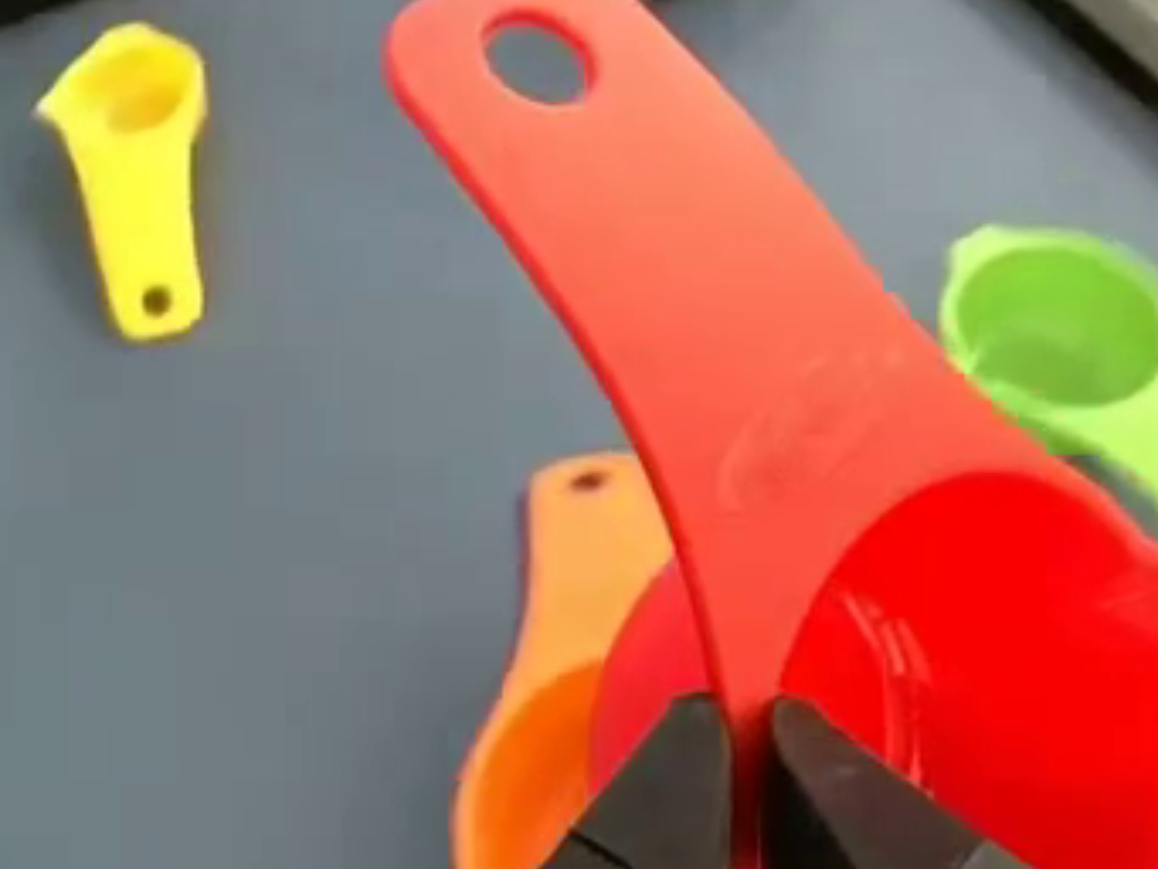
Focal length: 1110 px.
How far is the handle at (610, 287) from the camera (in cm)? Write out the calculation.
Physical span ~ 6.8 cm
Opposite edges: (391, 41), (844, 551)
Span in the image = sqrt((844 - 391)**2 + (551 - 41)**2) = 682 px
Depth = focal length * physical span / span in the image = 1110 * 6.8 / 682 = 11.1 cm
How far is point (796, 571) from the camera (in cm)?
10.6
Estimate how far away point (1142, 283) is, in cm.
31.3
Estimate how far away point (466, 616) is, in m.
0.31
